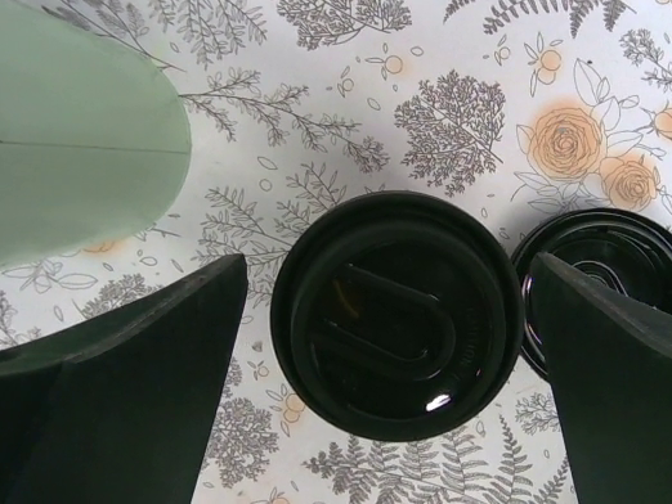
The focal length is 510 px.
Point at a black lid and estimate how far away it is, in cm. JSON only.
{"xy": [398, 301], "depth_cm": 16.4}
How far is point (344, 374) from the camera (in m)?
0.166
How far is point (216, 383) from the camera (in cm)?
12.6
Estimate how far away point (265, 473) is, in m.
0.276
